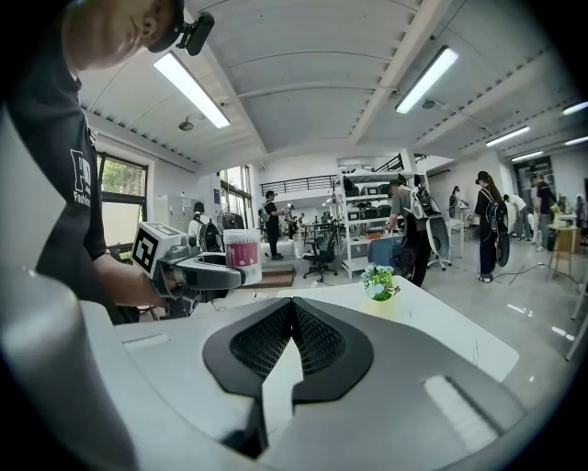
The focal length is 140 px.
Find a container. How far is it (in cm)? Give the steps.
Location: (242, 256)
Opposite edges: (240, 229), (244, 283)
Apparent size = √((244 - 240)² + (283 - 229)²) = 54 px
Actual size ≈ 7.4 cm
Distance = focal length × actual size / apparent size = 140 × 7.4 / 54 = 19.2 cm
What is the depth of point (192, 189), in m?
2.827
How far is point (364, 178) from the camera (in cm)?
239.9
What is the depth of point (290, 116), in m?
1.914
